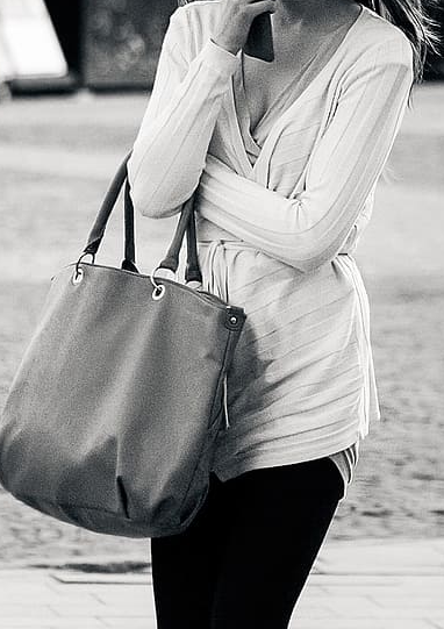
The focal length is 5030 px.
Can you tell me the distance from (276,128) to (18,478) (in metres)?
0.66

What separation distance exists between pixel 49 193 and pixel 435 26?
75.4ft

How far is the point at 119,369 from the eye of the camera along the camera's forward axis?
725cm

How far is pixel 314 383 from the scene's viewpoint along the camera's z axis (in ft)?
24.2

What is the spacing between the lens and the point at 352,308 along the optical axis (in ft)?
24.7

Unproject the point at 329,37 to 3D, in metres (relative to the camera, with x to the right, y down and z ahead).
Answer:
(0.16, -0.42, 7.59)

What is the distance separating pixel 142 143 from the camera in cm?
739

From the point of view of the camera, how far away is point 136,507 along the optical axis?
7128 millimetres

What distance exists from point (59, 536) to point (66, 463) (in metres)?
7.70

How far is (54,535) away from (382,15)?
732 cm

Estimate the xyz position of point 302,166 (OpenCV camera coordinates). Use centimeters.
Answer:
(12, -22, 750)

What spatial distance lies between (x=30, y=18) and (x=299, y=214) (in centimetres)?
3930

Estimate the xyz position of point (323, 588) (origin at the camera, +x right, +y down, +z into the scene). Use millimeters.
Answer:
(270, 728, 13345)

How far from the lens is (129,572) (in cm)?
1386

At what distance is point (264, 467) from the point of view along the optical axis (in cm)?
735

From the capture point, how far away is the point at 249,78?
301 inches

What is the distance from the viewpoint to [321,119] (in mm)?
7489
